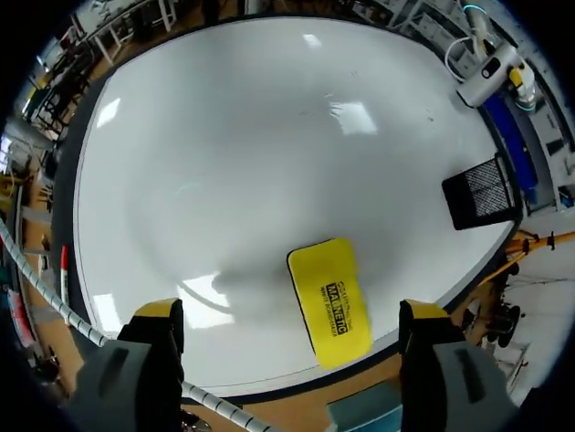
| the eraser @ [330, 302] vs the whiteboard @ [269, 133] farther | the whiteboard |
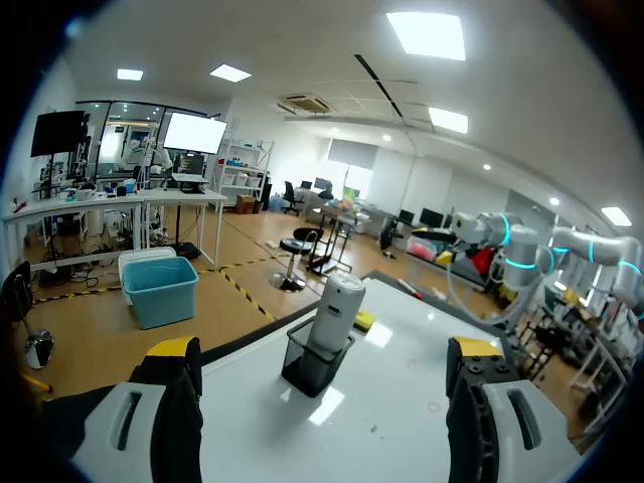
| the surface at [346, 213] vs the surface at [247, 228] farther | the surface at [247, 228] |
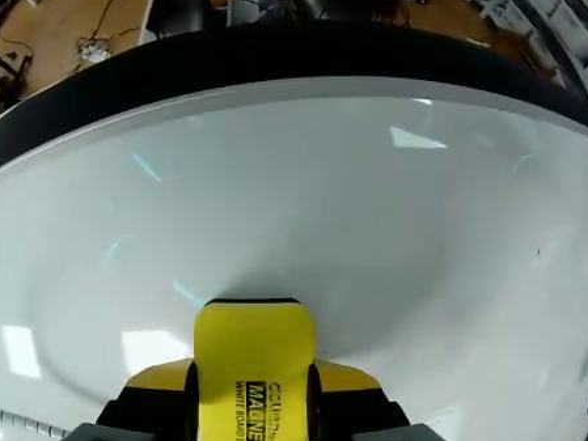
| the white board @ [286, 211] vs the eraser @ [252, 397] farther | the white board |
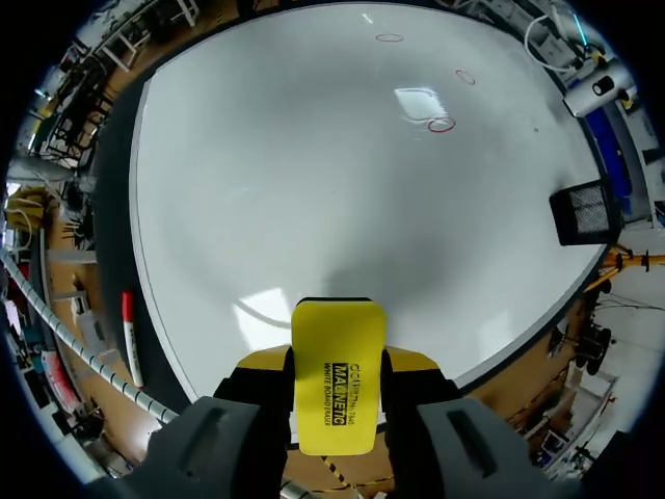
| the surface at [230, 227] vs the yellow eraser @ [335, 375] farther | the surface at [230, 227] |
